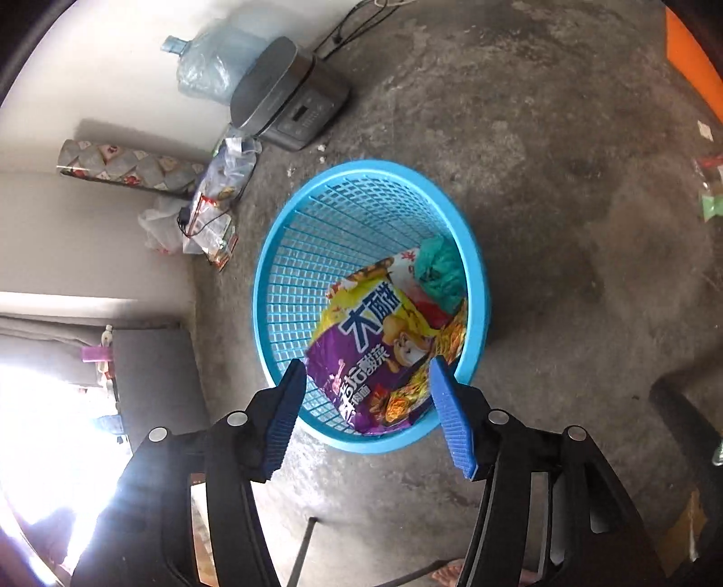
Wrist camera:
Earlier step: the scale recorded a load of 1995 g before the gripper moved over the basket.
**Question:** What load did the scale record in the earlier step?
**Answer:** The scale recorded a load of 1995 g.

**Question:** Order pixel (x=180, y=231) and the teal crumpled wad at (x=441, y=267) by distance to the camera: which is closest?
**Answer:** The teal crumpled wad at (x=441, y=267).

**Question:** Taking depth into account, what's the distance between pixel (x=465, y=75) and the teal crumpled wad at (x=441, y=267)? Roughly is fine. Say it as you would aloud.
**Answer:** Thirty-eight centimetres.

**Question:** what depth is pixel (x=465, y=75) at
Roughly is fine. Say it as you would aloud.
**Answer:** Thirty-six centimetres.

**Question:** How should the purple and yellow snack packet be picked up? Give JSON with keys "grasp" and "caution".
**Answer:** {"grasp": "pinch a loose edge of the packet and lift it straight up", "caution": "squeeze gently and avoid catching the basket rim"}

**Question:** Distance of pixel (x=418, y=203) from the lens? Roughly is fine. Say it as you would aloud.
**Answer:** Twenty-three centimetres.

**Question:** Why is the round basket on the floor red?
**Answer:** It's blue, not red.

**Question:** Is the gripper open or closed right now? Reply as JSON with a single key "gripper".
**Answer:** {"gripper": "open"}

